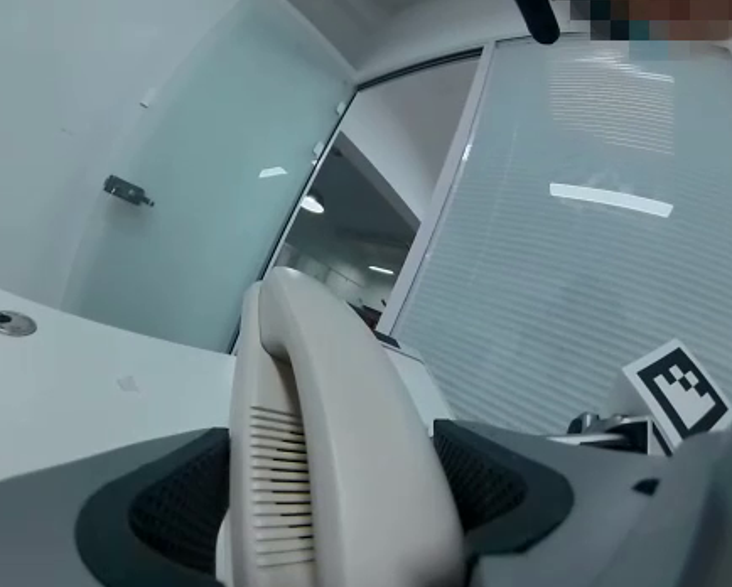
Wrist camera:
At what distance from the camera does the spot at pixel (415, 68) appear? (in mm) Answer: 1153 mm
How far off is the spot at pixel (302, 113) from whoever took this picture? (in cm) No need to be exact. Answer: 122 cm
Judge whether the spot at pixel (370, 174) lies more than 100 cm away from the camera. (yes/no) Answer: yes
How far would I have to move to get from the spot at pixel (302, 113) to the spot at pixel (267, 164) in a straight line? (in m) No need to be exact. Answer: 0.38 m
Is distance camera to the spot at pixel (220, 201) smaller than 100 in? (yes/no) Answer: yes
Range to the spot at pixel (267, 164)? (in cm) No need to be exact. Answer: 117 cm
